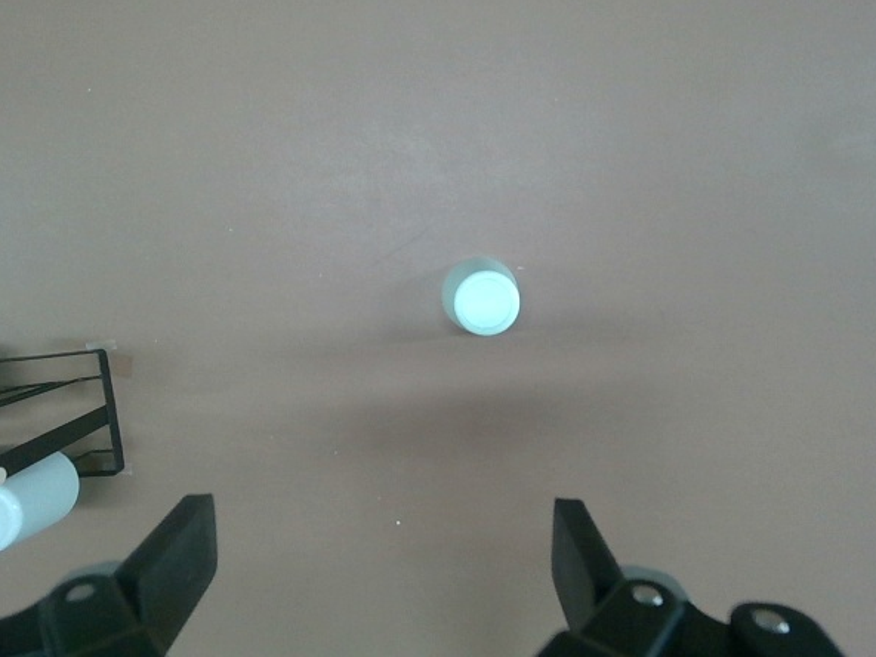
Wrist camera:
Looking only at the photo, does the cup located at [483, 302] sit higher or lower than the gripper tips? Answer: higher
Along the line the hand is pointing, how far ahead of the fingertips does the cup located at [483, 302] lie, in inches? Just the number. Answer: 12.8
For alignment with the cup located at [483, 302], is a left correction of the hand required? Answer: nope
